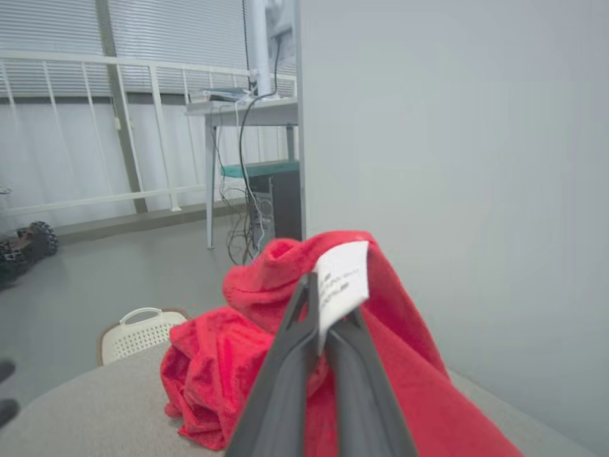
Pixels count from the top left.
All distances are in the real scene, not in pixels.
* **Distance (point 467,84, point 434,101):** 6.6 centimeters
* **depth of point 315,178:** 89.7 centimeters
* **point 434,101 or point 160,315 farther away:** point 160,315
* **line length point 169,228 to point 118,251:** 43.7 centimeters
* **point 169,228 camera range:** 240.4 centimeters
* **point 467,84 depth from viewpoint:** 53.5 centimeters
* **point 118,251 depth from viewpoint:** 203.3 centimeters
